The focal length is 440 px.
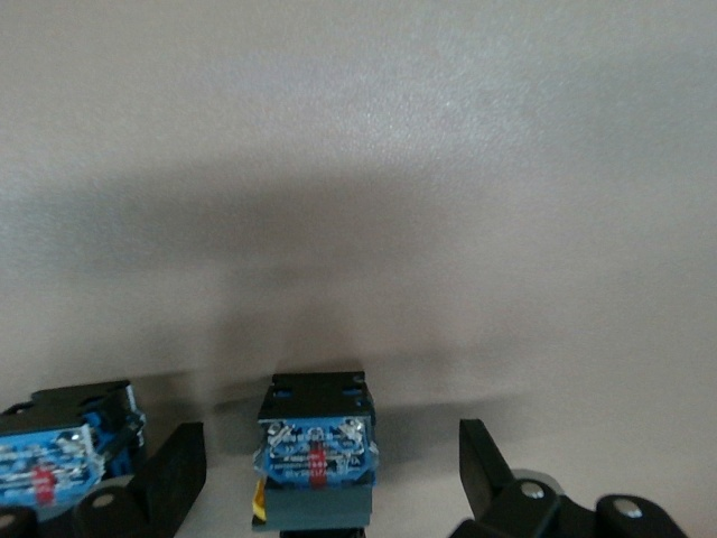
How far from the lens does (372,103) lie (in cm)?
12.9

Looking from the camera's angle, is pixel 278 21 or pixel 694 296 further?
pixel 694 296

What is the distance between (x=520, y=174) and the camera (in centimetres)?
13.5

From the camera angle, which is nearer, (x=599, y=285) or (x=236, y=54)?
(x=236, y=54)

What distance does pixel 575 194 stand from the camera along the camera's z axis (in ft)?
0.451

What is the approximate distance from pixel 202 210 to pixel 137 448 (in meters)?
0.084

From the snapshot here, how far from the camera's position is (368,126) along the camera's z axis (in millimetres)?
130

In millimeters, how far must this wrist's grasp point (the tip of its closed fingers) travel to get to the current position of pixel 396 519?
42

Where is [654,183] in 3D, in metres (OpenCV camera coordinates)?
(0.094, -0.028, 0.138)

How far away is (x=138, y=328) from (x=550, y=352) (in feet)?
0.459

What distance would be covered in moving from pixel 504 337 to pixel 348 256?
60mm

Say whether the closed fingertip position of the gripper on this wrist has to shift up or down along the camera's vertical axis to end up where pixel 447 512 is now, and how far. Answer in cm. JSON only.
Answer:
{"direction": "down", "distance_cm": 3.2}

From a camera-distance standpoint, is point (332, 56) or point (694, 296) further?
point (694, 296)

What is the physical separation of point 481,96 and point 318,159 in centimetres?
5.2

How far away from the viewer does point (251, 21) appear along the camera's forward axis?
12.2 cm

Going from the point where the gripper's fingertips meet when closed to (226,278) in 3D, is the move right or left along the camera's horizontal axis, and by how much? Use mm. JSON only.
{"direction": "left", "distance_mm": 33}

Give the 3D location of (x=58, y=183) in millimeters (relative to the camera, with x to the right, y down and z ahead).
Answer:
(-92, -27, 131)

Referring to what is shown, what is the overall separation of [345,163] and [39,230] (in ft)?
0.320

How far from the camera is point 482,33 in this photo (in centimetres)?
12.5

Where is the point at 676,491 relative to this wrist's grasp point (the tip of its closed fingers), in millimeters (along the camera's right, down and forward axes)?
(132, 25, 2)

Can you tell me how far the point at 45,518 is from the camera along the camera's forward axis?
0.105 metres

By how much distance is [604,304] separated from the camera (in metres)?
0.147

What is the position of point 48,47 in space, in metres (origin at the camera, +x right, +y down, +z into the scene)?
(-0.089, -0.063, 0.122)

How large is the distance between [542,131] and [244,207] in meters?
0.095

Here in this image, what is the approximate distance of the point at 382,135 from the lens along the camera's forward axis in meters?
0.131
